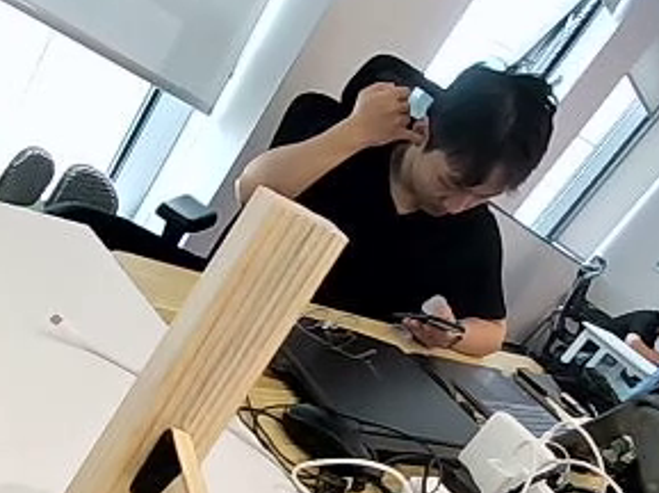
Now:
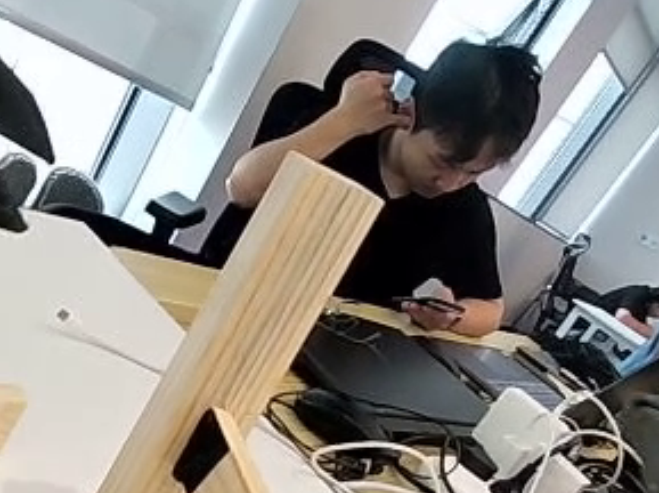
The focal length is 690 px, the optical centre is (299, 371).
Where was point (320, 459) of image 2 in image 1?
[301, 474]
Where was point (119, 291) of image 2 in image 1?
[117, 296]
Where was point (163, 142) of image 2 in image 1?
[180, 144]
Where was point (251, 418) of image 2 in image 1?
[210, 440]
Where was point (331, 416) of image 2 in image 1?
[316, 431]
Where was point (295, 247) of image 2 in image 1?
[258, 280]
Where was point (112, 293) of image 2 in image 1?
[110, 298]
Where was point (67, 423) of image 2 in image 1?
[50, 426]
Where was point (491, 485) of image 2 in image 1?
out of view
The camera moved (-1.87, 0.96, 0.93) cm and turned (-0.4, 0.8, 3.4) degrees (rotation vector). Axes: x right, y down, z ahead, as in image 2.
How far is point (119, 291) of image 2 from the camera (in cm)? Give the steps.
Same point in image 1: (117, 296)
Lens distortion: small
Without the rotation = (117, 296) rotated by (0.4, -0.8, -3.4) degrees = (102, 302)
Disparity in x = 102 - 119 = -17 px
Pixels from centre = 102 - 299 = -197 px
Depth = (focal length · move right - pixels from centre · move ahead) / disparity = (690 · (-1.87) - (-197) · 0.93) / (-17) = (-1290.3 - (-183.21)) / (-17) = -1107.09 / (-17) = 65.1 cm
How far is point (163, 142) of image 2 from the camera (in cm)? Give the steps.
Same point in image 1: (180, 144)
Lens distortion: small
Without the rotation = (180, 144) rotated by (0.4, -0.8, -3.4) degrees = (156, 146)
Disparity in x = 156 - 163 = -7 px, too small to triangulate
Depth ≈ 192.1 cm
